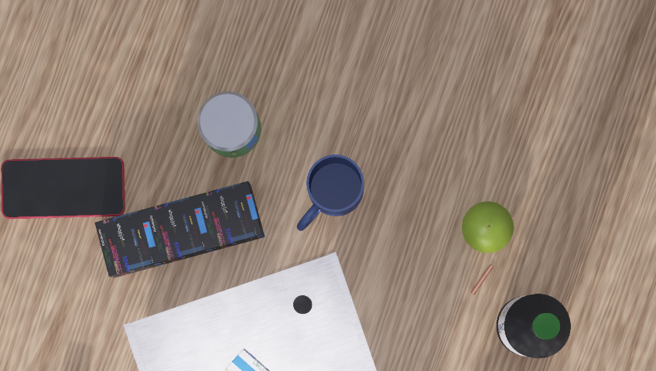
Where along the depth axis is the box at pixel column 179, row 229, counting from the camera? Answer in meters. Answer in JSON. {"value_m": 2.70}
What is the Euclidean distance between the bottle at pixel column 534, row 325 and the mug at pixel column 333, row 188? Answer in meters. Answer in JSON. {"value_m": 0.41}
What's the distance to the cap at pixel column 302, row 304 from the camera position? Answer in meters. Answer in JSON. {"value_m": 2.49}
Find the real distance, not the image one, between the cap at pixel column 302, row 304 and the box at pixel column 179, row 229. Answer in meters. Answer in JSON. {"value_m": 0.27}
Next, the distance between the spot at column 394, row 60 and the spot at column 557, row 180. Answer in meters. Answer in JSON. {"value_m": 0.26}
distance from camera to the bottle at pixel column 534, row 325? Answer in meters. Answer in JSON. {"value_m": 2.46}
